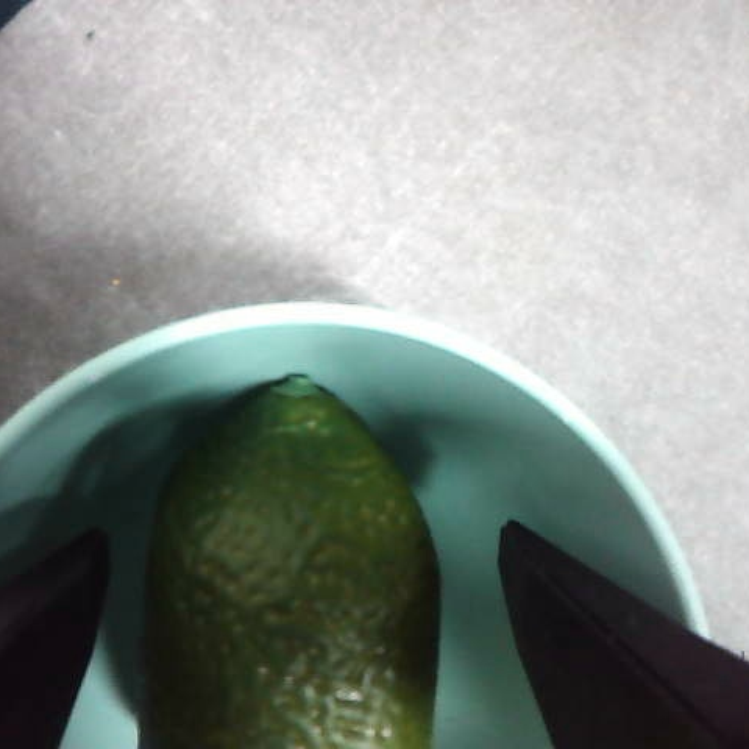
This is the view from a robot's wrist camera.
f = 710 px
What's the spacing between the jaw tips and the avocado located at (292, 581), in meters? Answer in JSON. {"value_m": 0.023}
